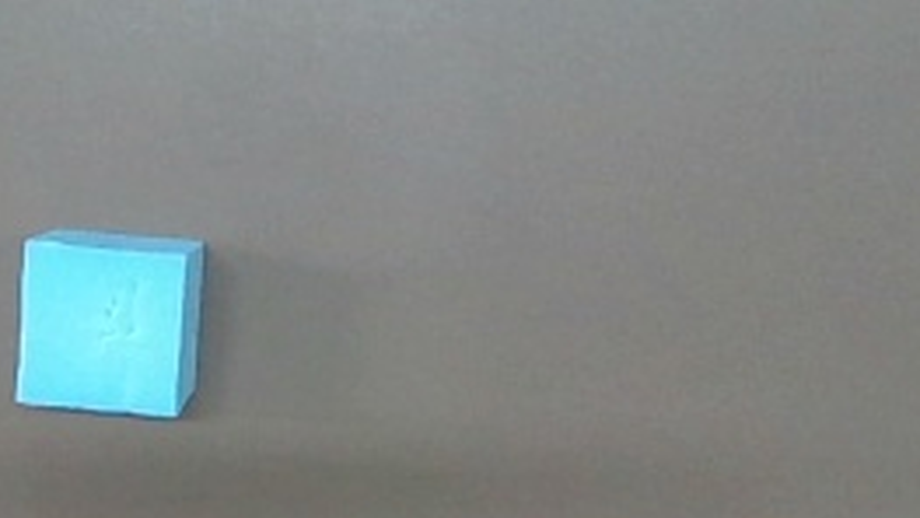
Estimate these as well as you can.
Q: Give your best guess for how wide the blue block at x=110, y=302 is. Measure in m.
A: Close to 0.064 meters.
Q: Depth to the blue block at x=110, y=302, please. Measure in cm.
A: The camera is 49.4 centimeters from the blue block at x=110, y=302.
